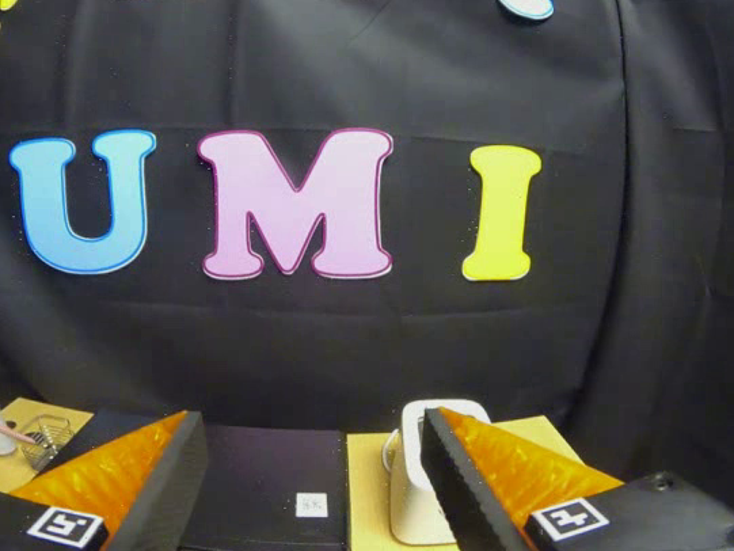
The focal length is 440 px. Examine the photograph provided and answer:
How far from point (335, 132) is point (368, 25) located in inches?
11.04

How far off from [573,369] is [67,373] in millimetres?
1240

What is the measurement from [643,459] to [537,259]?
32.73 inches

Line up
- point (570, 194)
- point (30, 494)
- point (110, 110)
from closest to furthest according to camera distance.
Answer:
1. point (30, 494)
2. point (110, 110)
3. point (570, 194)

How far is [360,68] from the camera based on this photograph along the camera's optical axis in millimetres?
794

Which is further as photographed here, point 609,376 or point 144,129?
point 609,376

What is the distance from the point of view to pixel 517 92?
0.872 meters

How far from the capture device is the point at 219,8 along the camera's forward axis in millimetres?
706

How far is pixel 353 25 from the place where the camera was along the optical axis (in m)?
0.770

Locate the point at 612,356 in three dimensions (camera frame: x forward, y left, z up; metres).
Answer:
(1.027, -0.649, -0.253)

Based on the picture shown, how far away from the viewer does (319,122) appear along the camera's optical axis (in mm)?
806

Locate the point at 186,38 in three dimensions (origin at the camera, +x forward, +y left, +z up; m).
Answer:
(0.711, 0.347, 0.539)

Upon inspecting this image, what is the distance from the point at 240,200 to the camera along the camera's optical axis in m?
0.813

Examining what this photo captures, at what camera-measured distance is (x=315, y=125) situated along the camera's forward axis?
0.806 m

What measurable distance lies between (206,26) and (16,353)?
3.052 feet

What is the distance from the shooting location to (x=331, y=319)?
90.7 centimetres

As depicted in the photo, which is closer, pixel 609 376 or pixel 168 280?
pixel 168 280
